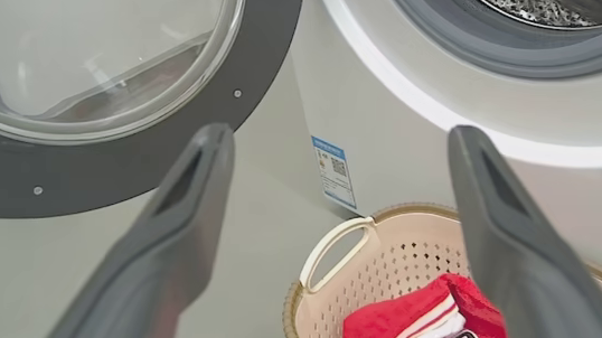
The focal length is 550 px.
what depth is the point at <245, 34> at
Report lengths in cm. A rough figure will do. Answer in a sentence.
The camera depth at the point at <245, 34> is 51 centimetres.
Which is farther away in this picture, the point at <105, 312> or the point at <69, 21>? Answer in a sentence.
From the camera's viewpoint, the farther of the point at <105, 312> and the point at <69, 21> is the point at <69, 21>.
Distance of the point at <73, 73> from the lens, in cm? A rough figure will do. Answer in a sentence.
The point at <73, 73> appears at a camera distance of 43 centimetres.
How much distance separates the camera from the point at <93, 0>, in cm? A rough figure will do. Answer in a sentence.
The camera sees the point at <93, 0> at a depth of 42 centimetres.
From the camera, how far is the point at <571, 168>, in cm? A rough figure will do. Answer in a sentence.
Measured from the camera, the point at <571, 168> is 45 centimetres away.
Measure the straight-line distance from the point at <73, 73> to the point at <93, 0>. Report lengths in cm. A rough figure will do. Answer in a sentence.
Measured in 3D, the distance from the point at <73, 73> to the point at <93, 0> is 6 centimetres.
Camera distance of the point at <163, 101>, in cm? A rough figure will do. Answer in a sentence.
The camera depth at the point at <163, 101> is 48 centimetres.
